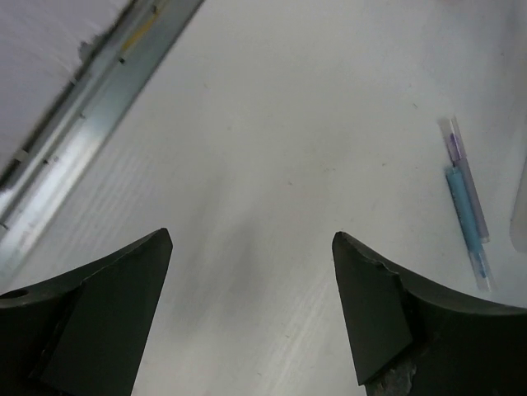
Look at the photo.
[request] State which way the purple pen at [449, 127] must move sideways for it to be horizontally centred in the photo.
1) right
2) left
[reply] 2
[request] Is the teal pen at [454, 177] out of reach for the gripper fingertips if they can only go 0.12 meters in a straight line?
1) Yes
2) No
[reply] 1
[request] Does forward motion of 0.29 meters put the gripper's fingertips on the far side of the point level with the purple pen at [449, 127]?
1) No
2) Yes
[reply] 2
